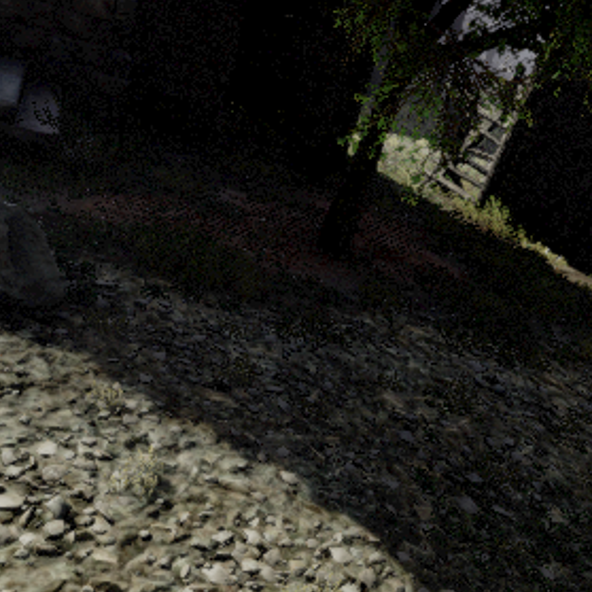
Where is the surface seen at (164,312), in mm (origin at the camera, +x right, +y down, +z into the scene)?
(-1441, 251, 7879)

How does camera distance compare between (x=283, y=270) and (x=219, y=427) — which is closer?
(x=219, y=427)

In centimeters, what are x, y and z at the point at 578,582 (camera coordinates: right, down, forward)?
(257, 260, 563)

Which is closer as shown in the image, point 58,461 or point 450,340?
point 58,461

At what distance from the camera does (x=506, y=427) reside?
26.0 feet

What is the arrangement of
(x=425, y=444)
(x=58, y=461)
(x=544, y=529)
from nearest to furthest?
(x=58, y=461) → (x=544, y=529) → (x=425, y=444)

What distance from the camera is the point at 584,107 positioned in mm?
15298

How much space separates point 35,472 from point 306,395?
9.65 ft

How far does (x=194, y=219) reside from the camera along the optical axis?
10867 millimetres

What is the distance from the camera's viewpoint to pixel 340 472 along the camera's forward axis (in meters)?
6.11

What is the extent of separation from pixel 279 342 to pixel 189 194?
14.5 feet

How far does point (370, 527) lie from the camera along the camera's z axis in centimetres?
554

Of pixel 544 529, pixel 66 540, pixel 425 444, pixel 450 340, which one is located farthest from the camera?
pixel 450 340

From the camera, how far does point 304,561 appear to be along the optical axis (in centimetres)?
496

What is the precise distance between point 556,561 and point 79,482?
4.27 m

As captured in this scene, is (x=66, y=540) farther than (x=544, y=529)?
No

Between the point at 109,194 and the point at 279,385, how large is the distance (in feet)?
16.5

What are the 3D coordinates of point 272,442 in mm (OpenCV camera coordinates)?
(-203, 1390, 6243)

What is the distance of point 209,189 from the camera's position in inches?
490

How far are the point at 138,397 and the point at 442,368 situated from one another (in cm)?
423

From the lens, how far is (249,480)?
18.5 ft

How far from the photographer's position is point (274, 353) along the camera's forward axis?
7.83 meters

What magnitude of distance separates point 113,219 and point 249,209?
290cm
